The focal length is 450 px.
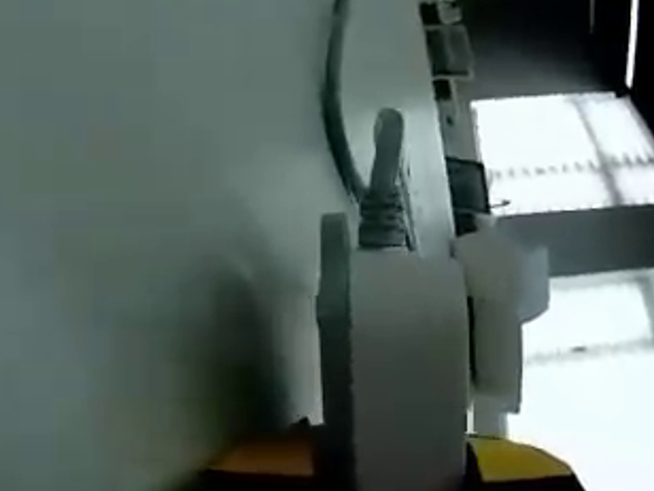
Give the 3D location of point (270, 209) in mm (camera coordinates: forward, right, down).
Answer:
(124, -16, -10)

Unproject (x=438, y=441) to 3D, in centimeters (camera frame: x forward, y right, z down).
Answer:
(8.3, 2.2, 4.0)

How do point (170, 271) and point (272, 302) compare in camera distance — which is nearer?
point (170, 271)

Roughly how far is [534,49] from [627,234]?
3.132 meters

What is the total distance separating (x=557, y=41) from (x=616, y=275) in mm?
3728

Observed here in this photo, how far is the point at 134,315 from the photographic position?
70 mm

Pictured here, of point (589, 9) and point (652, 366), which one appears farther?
point (589, 9)

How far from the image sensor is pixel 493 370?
0.981 m

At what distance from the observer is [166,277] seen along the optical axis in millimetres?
79

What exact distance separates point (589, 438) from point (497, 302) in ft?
6.197

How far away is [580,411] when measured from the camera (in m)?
2.206

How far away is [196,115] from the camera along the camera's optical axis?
0.090 metres

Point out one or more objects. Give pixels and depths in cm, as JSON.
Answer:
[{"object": "table", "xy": [20, 143], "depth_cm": 4.9}, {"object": "power strip", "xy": [389, 377], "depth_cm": 8.4}]

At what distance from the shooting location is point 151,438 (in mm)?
68

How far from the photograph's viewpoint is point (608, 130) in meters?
3.579

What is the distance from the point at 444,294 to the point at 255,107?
71 millimetres

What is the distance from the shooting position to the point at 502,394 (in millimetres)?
978
